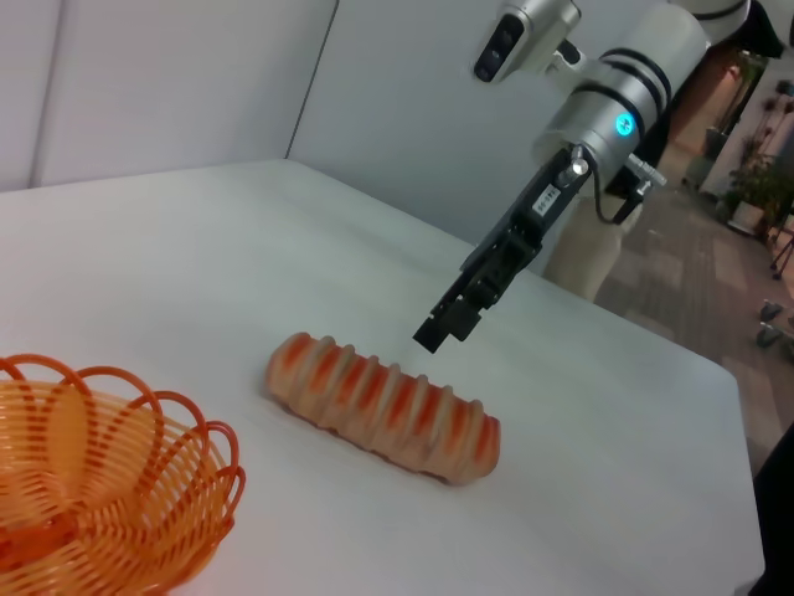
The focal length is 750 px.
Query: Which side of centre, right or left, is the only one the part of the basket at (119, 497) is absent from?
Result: Right.
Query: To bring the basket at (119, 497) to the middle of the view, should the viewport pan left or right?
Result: Left.
